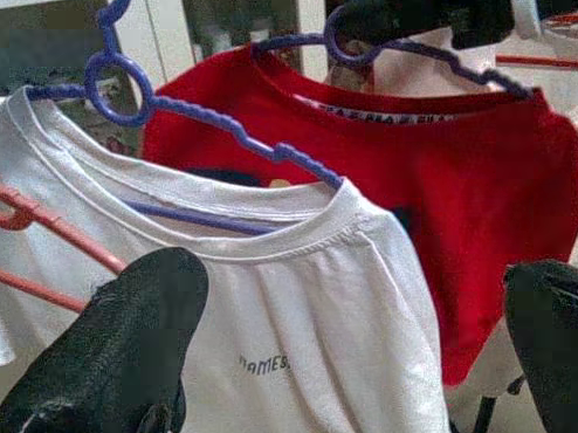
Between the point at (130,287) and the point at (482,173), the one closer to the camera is the point at (130,287).
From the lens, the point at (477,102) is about 13.9 inches away.
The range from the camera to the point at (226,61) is 14.5 inches.
